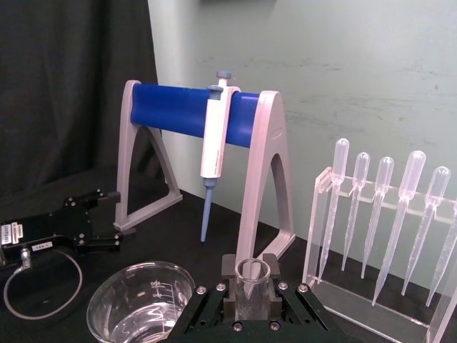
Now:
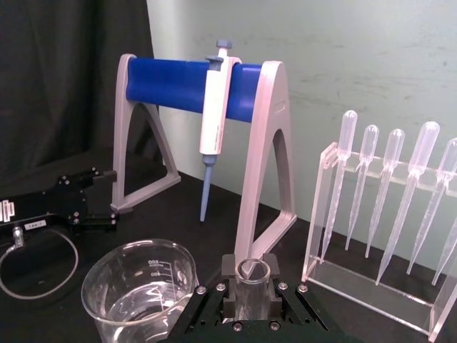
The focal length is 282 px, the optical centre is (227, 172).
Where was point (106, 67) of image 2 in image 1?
[111, 88]
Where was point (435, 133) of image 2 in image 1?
[422, 162]
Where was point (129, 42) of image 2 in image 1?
[134, 64]
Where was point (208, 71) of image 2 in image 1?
[209, 100]
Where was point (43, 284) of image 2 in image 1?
[48, 304]
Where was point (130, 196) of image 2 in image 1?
[133, 214]
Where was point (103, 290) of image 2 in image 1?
[107, 311]
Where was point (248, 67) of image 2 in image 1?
[246, 96]
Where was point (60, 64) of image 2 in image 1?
[67, 86]
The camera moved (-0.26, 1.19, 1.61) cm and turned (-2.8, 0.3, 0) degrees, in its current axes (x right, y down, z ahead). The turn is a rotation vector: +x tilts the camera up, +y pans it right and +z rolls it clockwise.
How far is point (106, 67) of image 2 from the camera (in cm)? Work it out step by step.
Match in image 1: (111, 88)
Lens distortion: small
Without the rotation = (111, 88) rotated by (2.8, -0.3, 0) degrees = (107, 73)
Disparity in y = 73 - 67 = 6 px, too small to triangulate
Depth by eye ~ 79.7 cm
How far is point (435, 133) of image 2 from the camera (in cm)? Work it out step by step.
Match in image 1: (422, 162)
Lens distortion: small
Without the rotation = (422, 162) rotated by (2.8, -0.3, 0) degrees = (420, 148)
Disparity in x = 420 - 435 = -15 px
Pixels from centre = 420 - 227 = 193 px
Depth = (focal length * move right - pixels from centre * move ahead) / disparity = (282 * (-0.26) - 193 * 1.61) / (-15) = (-73.32 - 310.73) / (-15) = -384.05 / (-15) = 25.6 cm
